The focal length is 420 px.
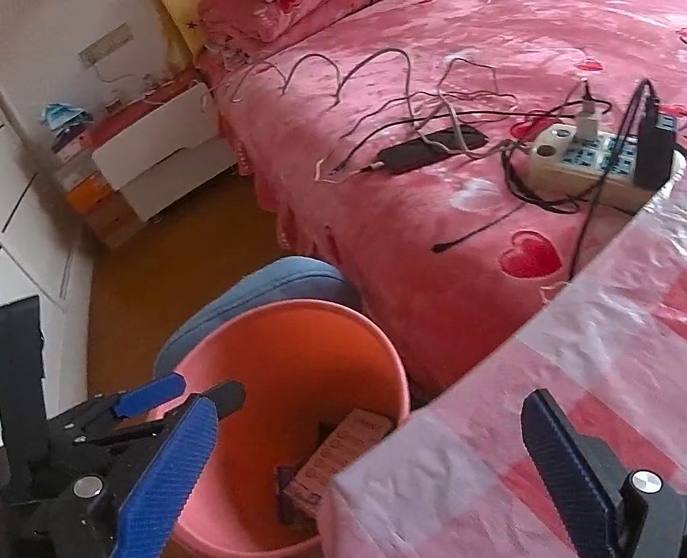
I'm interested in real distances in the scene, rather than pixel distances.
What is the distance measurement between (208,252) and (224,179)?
0.472m

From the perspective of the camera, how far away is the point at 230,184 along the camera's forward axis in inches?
66.90

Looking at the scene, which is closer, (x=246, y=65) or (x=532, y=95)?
(x=532, y=95)

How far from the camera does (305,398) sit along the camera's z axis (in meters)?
0.439

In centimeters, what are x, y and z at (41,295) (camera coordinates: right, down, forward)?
(-106.3, 5.1, 119.6)

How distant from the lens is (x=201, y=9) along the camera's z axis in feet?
4.424

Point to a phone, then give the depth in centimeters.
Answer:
[425, 151], 51.0 centimeters

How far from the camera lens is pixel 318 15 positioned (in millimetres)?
1266

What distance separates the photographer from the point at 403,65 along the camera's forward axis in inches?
30.88

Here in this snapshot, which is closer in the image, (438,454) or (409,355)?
(438,454)

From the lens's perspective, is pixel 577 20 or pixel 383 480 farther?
pixel 577 20

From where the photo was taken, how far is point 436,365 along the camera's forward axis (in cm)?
36.7

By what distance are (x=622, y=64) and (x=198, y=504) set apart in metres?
0.860

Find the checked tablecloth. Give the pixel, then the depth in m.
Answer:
(677, 379), 0.141 m

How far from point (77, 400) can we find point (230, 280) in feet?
2.120

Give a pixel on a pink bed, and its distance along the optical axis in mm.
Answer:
(507, 59), 671 mm

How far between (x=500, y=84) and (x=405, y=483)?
25.38 inches

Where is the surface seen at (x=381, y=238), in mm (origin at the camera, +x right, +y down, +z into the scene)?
(40, -44, 453)

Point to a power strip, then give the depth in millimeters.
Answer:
[595,161], 361 millimeters

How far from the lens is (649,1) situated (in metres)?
0.782

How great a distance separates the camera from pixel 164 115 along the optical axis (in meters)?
1.375
